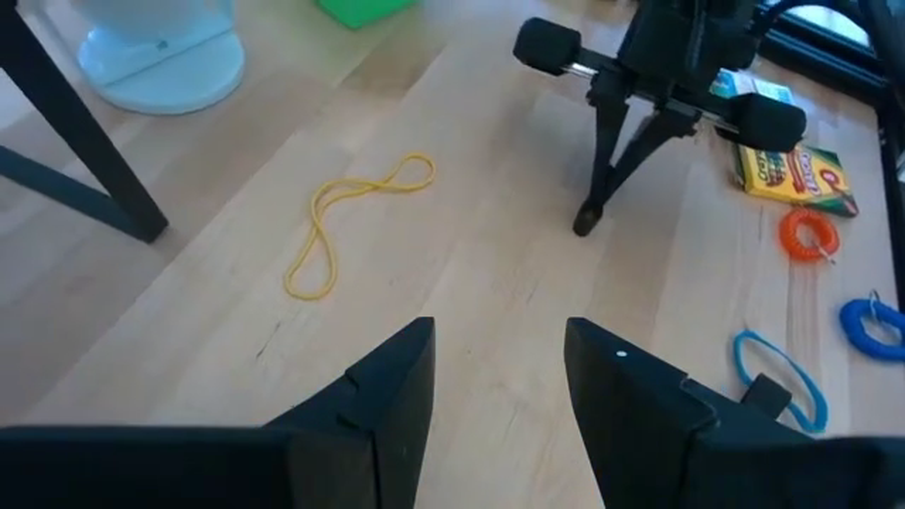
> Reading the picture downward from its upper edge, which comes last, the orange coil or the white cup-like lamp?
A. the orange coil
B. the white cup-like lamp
A. the orange coil
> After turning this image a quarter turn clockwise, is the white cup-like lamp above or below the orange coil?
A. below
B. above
B. above
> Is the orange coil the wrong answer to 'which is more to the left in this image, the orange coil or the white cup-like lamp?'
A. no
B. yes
B. yes
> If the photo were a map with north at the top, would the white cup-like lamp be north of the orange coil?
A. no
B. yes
B. yes
